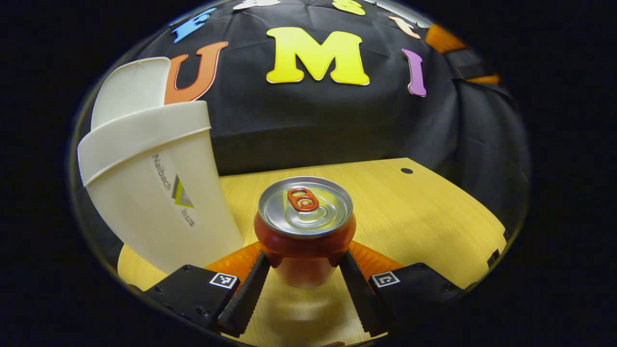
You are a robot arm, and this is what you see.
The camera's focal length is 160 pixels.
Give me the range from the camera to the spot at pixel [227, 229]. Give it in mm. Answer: Approx. 220 millimeters.
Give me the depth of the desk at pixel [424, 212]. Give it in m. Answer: Approx. 0.322 meters.
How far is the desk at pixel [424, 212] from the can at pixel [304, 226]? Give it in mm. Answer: Approx. 407 millimeters.
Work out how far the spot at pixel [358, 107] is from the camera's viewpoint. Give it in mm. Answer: Approx. 465 millimeters.
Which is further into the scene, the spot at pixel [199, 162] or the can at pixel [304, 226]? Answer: The spot at pixel [199, 162].
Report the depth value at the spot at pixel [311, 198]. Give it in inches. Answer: Approx. 3.9 inches.
